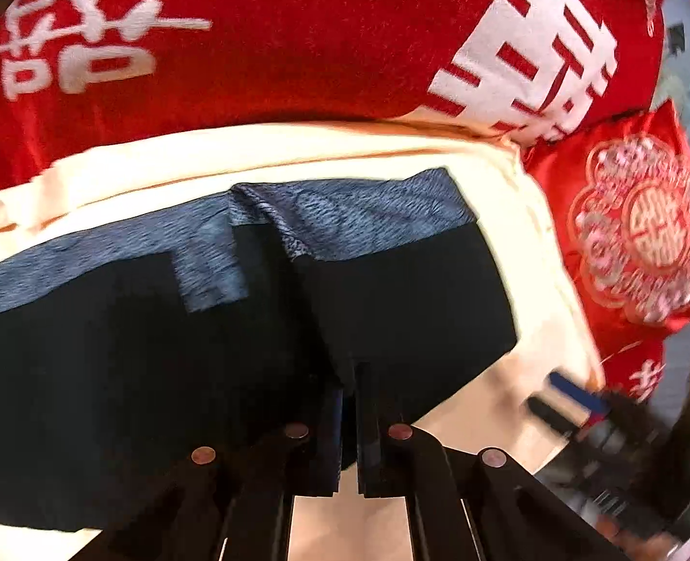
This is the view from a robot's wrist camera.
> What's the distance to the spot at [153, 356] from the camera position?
5.4 in
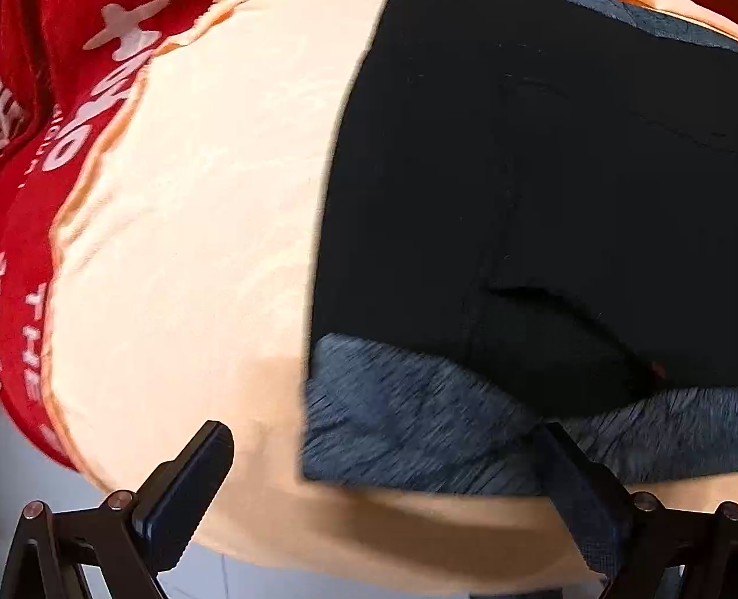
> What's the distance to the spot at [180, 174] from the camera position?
7.3 in
